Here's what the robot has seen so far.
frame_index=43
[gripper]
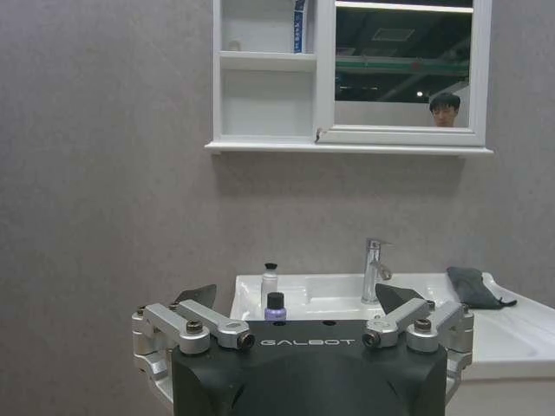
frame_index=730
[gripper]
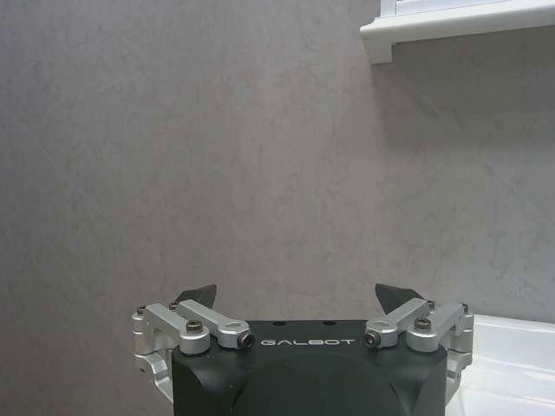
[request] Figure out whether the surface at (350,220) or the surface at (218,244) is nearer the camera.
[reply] surface at (350,220)
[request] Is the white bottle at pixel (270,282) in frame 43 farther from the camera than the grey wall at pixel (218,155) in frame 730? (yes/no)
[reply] yes
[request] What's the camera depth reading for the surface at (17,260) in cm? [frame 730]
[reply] 90.4
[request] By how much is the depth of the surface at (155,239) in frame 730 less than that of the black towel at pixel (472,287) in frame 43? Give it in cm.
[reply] 21.1
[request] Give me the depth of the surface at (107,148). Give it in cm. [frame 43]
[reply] 96.7
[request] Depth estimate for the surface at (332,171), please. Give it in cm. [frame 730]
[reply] 59.5
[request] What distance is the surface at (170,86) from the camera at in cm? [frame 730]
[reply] 67.4
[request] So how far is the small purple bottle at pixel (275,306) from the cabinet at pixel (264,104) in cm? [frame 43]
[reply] 59.8
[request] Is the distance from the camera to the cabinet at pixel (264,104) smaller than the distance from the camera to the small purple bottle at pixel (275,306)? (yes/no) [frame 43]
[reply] no
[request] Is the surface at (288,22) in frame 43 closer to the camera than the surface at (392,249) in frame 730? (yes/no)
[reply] no
